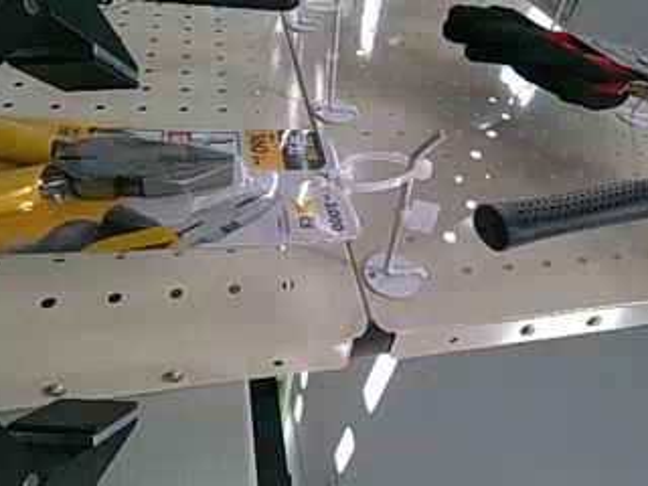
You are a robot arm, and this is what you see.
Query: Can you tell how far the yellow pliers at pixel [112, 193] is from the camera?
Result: 15.8 centimetres
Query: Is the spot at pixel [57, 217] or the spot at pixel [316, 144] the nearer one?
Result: the spot at pixel [57, 217]
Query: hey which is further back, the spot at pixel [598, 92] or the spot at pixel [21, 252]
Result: the spot at pixel [598, 92]
